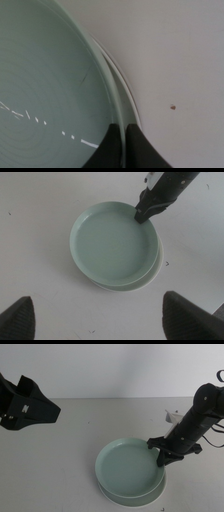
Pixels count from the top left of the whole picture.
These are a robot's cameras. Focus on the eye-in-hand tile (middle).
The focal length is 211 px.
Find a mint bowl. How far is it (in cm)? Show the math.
Pixel: (110, 242)
Edge pixels: (79, 215), (153, 278)
Apparent size = sqrt((153 - 79)^2 + (278 - 215)^2) = 97 px
Actual size ≈ 19.6 cm
Depth = focal length * actual size / apparent size = 211 * 19.6 / 97 = 42.6 cm
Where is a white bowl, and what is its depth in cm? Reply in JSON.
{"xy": [157, 265], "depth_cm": 43.4}
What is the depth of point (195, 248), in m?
0.477
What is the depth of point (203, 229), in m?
0.498
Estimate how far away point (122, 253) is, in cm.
43.3
